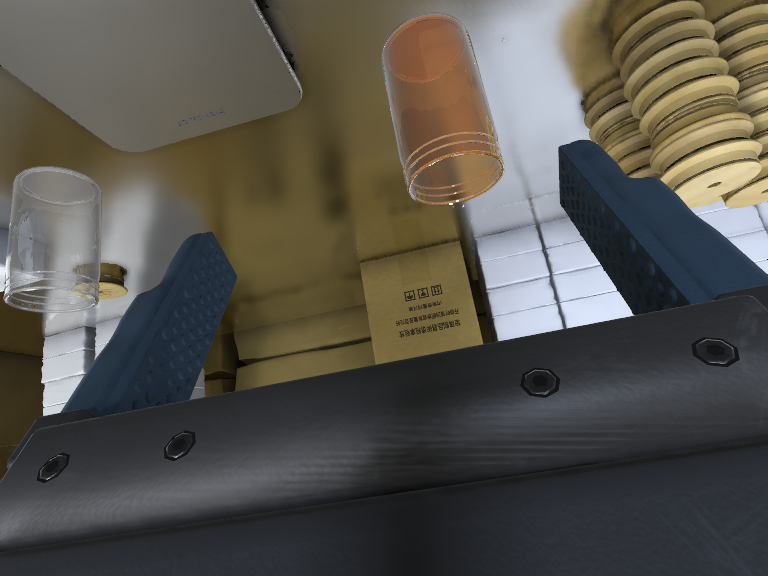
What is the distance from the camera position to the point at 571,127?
49.9cm

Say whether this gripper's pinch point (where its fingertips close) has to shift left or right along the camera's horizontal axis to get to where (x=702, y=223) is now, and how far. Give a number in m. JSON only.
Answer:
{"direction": "right", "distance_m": 0.064}

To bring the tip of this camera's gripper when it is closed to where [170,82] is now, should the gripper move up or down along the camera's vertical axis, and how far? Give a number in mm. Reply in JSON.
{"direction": "up", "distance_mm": 123}

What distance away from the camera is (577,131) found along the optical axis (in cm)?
50.8

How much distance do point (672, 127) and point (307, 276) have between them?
0.58 metres

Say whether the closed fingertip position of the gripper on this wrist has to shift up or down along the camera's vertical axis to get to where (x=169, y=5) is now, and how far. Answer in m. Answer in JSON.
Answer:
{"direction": "up", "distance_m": 0.145}

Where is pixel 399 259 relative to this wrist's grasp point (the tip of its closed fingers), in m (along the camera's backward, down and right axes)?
(-0.608, -0.023, 0.025)

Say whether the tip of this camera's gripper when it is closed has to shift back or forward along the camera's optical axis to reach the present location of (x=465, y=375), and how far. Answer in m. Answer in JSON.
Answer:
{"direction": "back", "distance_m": 0.088}

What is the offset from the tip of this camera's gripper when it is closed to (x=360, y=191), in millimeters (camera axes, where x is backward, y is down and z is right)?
(-404, -92, -28)

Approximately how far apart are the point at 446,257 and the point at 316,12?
0.47 meters

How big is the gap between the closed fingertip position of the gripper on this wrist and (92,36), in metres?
0.26

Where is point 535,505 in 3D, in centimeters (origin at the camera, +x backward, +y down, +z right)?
(-4.7, 2.2, 1.5)

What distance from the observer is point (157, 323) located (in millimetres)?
117

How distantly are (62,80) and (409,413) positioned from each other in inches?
14.64

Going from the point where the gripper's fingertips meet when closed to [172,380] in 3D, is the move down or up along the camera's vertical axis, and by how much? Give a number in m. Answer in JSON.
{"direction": "down", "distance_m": 0.046}

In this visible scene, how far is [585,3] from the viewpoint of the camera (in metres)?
0.35

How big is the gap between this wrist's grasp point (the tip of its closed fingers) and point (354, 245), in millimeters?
557

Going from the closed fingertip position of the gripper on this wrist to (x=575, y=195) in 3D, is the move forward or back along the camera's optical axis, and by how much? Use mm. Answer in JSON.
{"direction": "back", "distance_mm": 23}

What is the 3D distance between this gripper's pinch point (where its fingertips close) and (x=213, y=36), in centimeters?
23.3

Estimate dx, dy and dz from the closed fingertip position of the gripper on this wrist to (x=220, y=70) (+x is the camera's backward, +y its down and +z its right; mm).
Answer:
(-177, -131, -115)
